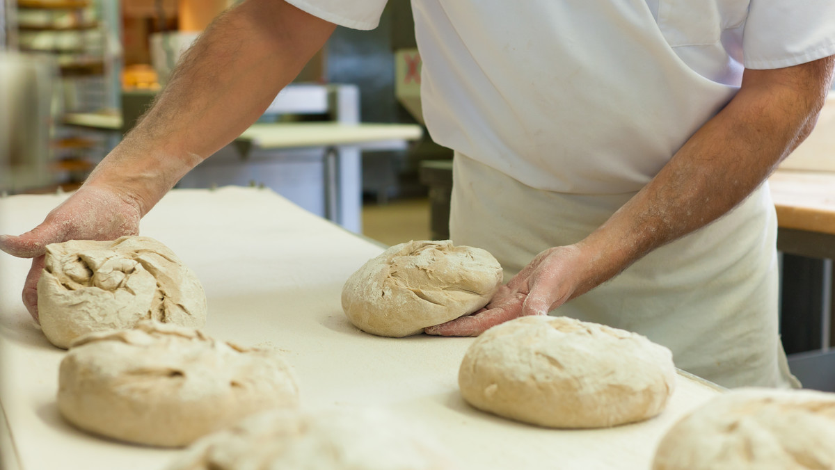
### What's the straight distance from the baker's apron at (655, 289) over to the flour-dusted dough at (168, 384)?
0.78 m

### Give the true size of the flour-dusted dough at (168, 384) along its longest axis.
0.21 m

